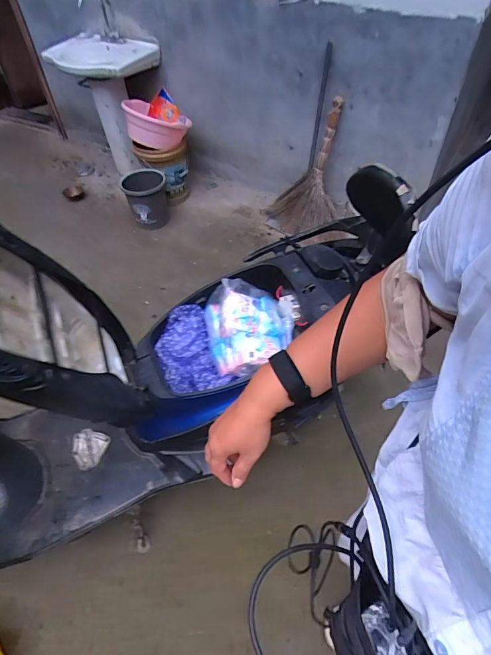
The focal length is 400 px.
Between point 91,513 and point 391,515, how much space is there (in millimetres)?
948

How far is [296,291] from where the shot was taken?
42.75 inches

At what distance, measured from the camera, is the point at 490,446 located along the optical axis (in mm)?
242

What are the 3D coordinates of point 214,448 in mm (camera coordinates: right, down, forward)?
(-39, 151, 494)

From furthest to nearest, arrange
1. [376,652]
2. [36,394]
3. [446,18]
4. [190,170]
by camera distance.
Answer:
[190,170] > [446,18] > [36,394] > [376,652]

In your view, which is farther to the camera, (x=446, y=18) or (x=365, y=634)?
(x=446, y=18)

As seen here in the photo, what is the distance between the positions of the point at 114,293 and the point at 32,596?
4.300 ft

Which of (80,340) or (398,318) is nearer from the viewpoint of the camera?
(398,318)

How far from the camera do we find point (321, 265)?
41.97 inches

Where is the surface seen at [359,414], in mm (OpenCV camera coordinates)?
(449, 339, 1548)

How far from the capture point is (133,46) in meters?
2.30

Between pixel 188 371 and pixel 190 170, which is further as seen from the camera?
pixel 190 170

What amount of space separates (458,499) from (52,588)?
137.4 centimetres

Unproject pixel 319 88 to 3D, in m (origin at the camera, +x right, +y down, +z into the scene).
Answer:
(0.452, -1.458, 2.415)

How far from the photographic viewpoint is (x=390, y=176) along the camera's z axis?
2.972ft

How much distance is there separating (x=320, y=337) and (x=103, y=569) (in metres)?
1.20

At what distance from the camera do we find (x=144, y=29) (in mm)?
2258

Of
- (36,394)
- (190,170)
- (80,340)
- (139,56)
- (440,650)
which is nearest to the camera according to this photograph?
(440,650)

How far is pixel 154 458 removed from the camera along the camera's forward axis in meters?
1.15

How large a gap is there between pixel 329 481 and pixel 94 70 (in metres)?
2.42

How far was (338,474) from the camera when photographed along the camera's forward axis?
1425mm

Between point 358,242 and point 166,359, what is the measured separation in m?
0.65

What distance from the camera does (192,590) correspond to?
1200 millimetres
